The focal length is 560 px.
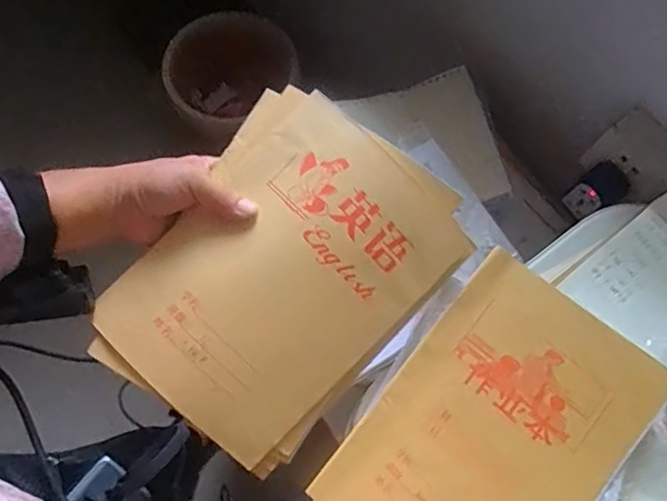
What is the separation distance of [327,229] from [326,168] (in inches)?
1.93

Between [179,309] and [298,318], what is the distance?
0.092 metres

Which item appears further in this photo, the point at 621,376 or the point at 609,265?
the point at 609,265

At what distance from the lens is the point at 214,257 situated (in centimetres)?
43.7

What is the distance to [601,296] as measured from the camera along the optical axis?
0.504 m

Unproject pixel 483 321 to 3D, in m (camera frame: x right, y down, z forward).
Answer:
(0.124, 0.058, 0.464)

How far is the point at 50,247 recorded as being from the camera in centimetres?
38.6

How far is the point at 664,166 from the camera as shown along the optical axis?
569 mm

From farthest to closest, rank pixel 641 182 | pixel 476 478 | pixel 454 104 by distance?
pixel 454 104 → pixel 641 182 → pixel 476 478

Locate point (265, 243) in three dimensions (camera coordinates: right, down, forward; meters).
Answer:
(-0.053, -0.005, 0.438)

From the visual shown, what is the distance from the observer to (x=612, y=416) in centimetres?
44.4

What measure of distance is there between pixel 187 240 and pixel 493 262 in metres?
0.251

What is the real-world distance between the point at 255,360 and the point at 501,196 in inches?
15.17

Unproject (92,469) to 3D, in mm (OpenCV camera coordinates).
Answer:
(-177, 162, 414)

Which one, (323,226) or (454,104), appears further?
(454,104)

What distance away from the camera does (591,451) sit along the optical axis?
43.9 centimetres

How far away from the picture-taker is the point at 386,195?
1.462 feet

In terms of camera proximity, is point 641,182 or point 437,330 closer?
point 437,330

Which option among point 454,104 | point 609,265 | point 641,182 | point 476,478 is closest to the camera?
point 476,478

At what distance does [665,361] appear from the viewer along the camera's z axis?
17.65 inches

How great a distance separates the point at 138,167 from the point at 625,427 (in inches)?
16.84

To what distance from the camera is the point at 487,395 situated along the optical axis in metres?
0.450

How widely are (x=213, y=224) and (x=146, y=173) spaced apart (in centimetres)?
6.3
